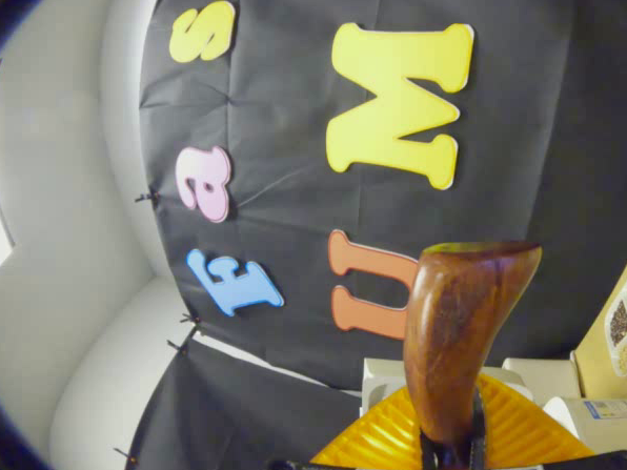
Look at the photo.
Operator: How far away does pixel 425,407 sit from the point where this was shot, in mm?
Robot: approx. 83 millimeters
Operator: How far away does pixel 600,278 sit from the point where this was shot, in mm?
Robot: approx. 505 millimeters
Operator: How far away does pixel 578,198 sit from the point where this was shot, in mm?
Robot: approx. 481 millimeters
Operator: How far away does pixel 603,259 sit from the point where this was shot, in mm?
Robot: approx. 488 millimeters
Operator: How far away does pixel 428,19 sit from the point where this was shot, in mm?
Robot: approx. 498 millimeters
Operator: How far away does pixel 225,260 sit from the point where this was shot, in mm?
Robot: approx. 1097 millimeters
